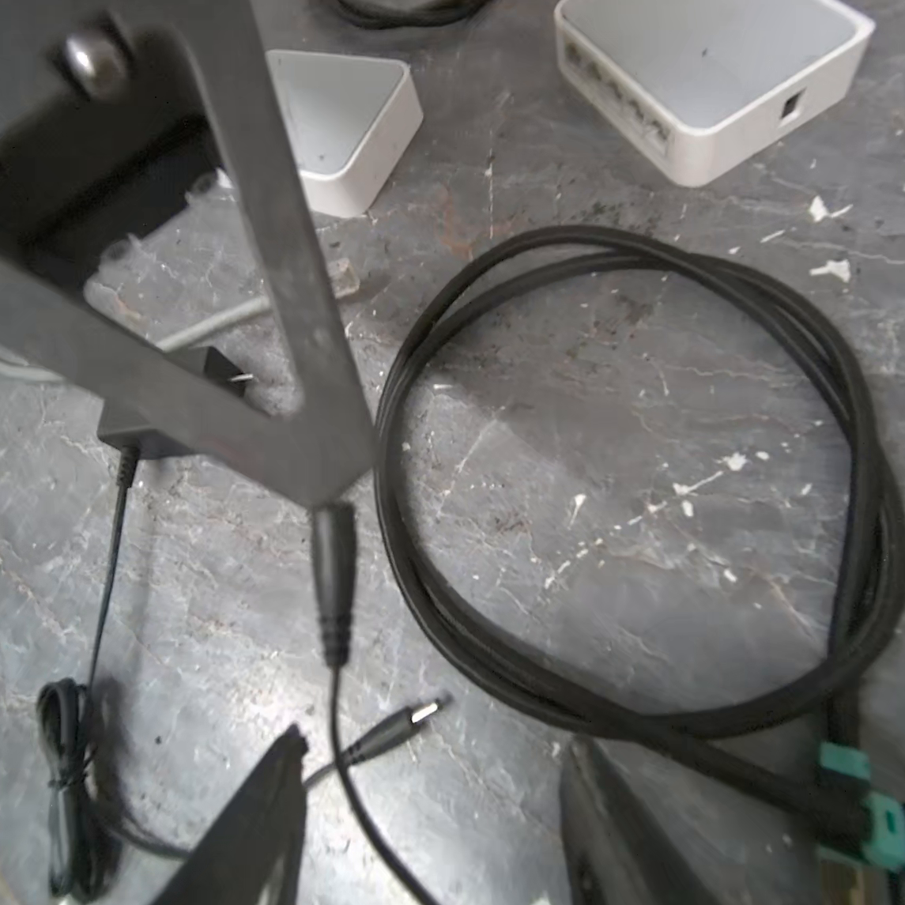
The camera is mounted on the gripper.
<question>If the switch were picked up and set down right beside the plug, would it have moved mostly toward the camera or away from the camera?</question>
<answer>Toward the camera.</answer>
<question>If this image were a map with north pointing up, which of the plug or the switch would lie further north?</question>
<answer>The switch.</answer>
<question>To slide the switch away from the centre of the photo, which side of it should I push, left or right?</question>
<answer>Left.</answer>
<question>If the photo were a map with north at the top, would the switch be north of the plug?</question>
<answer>Yes.</answer>
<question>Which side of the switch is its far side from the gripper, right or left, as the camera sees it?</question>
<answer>Right.</answer>
